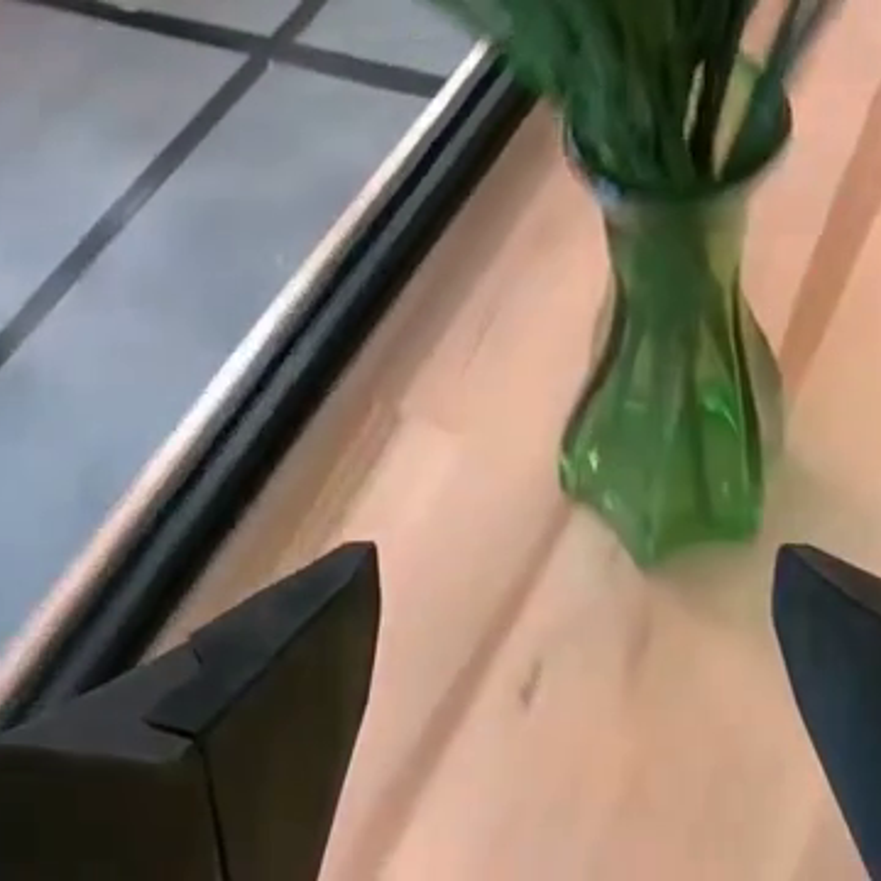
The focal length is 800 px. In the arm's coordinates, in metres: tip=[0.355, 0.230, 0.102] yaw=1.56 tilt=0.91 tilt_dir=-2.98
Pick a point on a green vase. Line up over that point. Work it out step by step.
Green vase: at (669, 392)
Going straight down, the gripper lands at: (649, 738)
Error right in the picture ≈ 0.014 m
Error up in the picture ≈ 0.058 m
Picture right, in the arm's axes = (cos(yaw), sin(yaw)) = (cos(1.56), sin(1.56)) = (0.011, 1.000)
Picture up, in the arm's axes = (-sin(yaw), cos(yaw)) = (-1.000, 0.011)
Move = error right · picture right + error up · picture up = 0.014 · (0.011, 1.000) + 0.058 · (-1.000, 0.011) = (-0.058, 0.015) m
Target = tip + move = (0.355, 0.230) + (-0.058, 0.015) = (0.297, 0.245) m
Distance to move = √((-0.058)² + 0.015²) = 0.060 m
Lined up to begin with (within 0.02 m)? 0.060 ≥ 0.02, so no
